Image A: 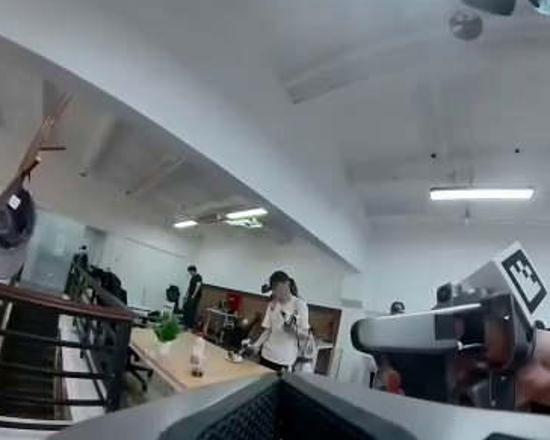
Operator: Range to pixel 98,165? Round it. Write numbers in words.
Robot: four hundred eighty-five centimetres
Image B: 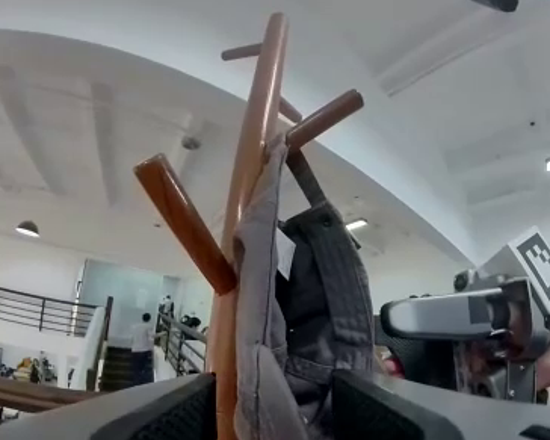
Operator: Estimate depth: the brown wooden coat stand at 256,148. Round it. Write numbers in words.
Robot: seventeen centimetres
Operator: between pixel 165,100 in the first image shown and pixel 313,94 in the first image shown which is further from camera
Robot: pixel 313,94 in the first image shown
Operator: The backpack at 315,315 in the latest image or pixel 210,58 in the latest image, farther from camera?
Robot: pixel 210,58 in the latest image
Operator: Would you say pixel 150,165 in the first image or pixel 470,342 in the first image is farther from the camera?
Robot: pixel 150,165 in the first image
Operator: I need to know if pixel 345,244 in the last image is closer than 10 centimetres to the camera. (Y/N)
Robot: N
